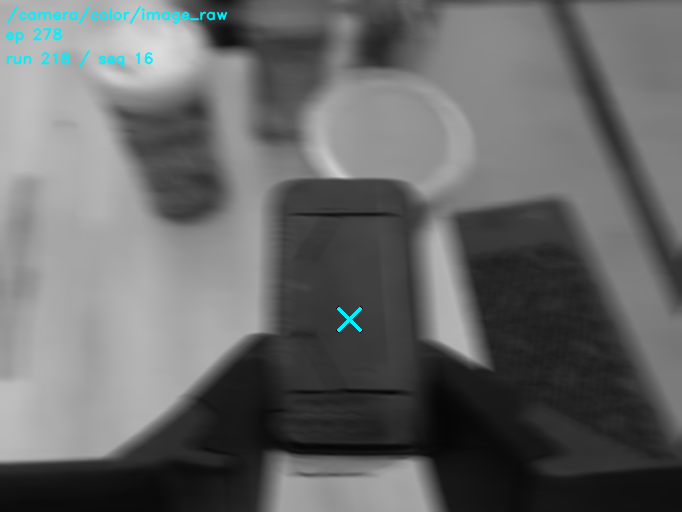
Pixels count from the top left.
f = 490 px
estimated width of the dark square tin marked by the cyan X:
0.029 m
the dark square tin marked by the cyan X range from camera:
0.092 m
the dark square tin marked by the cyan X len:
0.055 m
